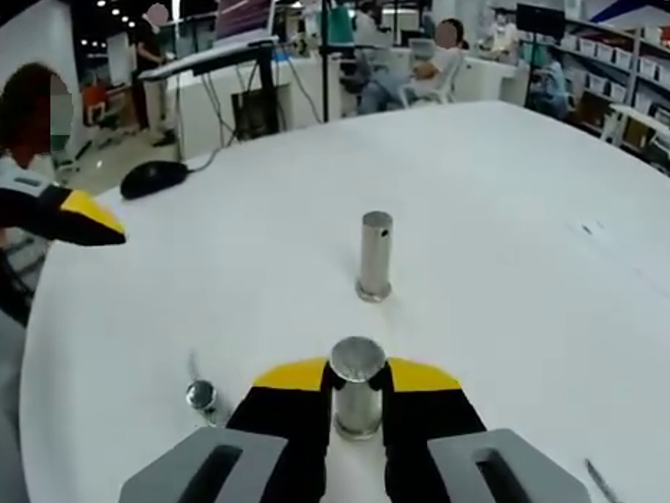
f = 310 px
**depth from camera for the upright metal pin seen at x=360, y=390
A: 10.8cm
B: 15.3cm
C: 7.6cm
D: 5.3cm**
A

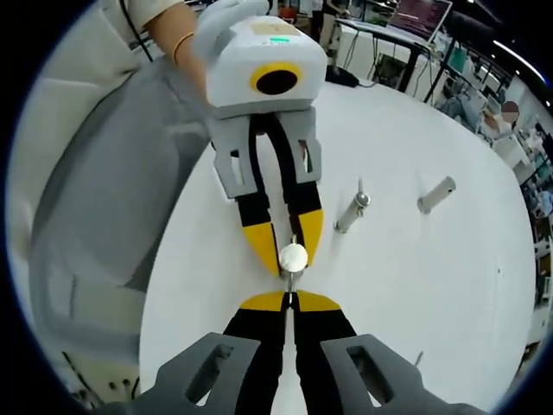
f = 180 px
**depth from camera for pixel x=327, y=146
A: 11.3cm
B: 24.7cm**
B

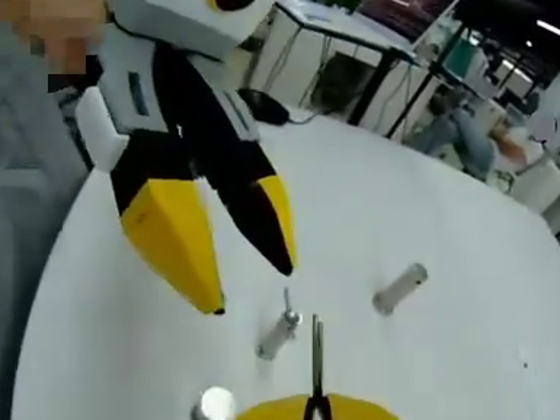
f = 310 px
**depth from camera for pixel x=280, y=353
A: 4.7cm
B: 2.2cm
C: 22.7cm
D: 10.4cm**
C

